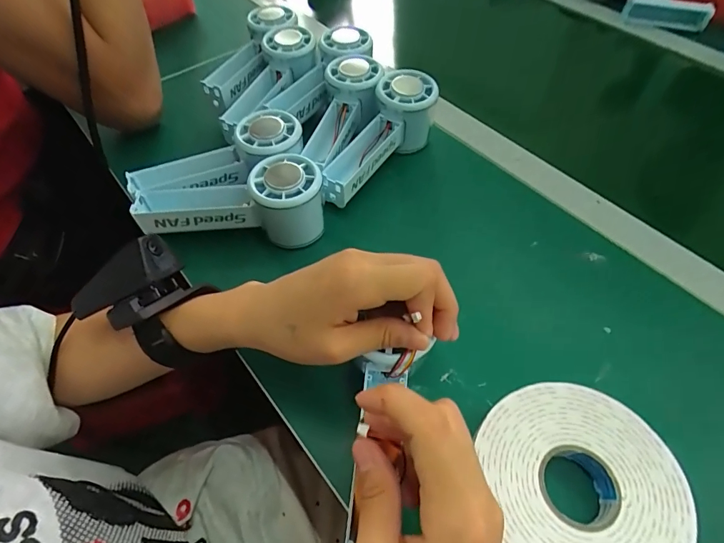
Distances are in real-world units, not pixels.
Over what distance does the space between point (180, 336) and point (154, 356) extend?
1.09 inches

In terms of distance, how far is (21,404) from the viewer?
25.5cm

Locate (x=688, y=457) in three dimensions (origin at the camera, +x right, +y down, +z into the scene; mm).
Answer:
(215, 123, 271)

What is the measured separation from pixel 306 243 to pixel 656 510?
287mm

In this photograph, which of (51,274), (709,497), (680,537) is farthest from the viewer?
(51,274)

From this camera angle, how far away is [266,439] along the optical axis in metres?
0.43

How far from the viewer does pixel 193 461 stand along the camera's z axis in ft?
1.28

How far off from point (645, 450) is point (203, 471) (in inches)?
13.91

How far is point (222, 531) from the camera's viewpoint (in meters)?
0.36

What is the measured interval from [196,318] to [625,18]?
735mm

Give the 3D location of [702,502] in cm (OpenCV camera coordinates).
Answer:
(20.3, 13.8, 24.5)

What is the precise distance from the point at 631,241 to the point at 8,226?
700 mm

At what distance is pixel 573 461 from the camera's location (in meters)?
0.25

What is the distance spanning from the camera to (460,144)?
42.1 centimetres

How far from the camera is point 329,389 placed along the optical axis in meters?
0.29

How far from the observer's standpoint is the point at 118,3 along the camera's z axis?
0.36m

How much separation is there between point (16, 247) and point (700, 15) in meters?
1.09

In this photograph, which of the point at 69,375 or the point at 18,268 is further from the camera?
the point at 18,268

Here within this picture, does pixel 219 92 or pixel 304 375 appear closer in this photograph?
pixel 304 375

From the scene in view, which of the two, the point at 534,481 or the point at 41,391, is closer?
the point at 534,481

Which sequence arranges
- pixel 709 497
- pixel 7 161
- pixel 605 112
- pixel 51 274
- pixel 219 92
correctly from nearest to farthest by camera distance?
pixel 709 497, pixel 219 92, pixel 7 161, pixel 51 274, pixel 605 112

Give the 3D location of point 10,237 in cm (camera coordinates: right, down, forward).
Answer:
(-43.2, -4.2, 50.5)

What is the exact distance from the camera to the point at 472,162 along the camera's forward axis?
0.43m
